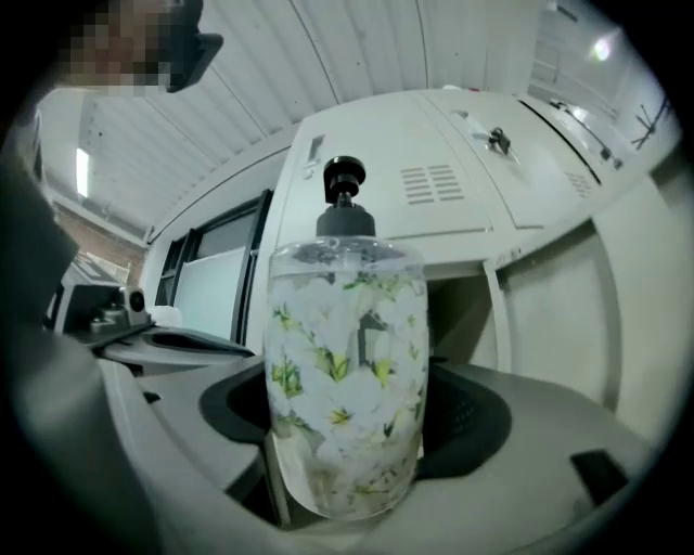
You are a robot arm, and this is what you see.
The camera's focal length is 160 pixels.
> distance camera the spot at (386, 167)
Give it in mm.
Around 193 millimetres.
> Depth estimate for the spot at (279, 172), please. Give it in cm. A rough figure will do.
It's 125 centimetres away.
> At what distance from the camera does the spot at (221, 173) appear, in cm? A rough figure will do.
The depth is 132 centimetres.
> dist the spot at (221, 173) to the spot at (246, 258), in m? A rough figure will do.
It's about 1.11 metres.
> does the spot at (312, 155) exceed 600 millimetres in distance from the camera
No
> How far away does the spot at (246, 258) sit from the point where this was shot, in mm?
About 1186 millimetres.
